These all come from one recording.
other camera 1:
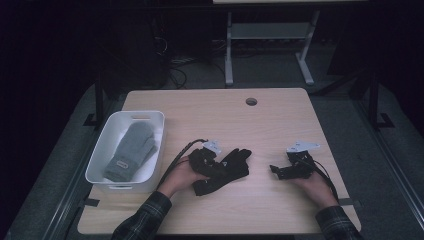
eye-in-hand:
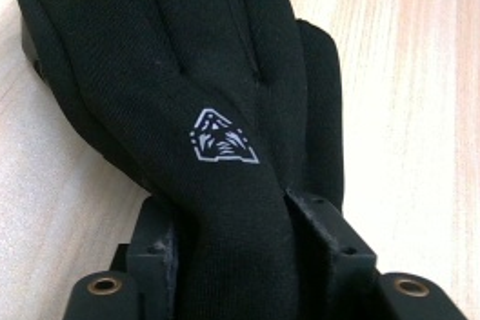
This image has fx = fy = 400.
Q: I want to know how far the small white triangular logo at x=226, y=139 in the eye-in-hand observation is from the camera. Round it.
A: 3 inches
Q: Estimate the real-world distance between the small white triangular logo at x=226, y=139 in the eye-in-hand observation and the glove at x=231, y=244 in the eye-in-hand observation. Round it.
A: 1 inch
